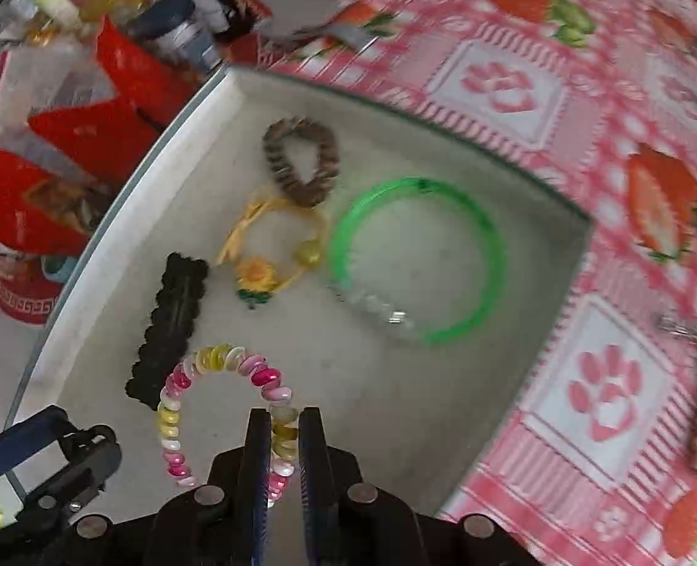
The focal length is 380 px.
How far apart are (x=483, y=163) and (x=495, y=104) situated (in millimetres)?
68

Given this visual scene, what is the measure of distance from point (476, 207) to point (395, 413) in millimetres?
96

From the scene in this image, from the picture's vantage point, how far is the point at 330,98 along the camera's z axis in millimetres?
174

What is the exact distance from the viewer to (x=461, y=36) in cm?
20.9

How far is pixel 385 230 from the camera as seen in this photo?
173mm

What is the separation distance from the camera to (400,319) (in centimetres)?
15.8

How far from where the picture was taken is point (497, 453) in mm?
147

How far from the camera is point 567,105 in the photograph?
0.605 ft

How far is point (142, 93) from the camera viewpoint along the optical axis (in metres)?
0.32

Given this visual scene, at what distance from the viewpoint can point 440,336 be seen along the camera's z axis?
0.494 ft

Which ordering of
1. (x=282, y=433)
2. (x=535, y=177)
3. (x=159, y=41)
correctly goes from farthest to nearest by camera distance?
(x=159, y=41), (x=535, y=177), (x=282, y=433)

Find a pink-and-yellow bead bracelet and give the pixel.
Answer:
(217, 392)

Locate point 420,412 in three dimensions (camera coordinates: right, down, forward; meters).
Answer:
(0.032, 0.053, 0.151)

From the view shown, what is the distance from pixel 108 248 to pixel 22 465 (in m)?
0.15

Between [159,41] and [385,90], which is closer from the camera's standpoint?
[385,90]

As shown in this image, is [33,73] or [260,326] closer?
[260,326]

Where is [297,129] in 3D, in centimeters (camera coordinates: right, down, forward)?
(-2.4, -8.1, 18.7)

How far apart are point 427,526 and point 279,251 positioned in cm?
14.0
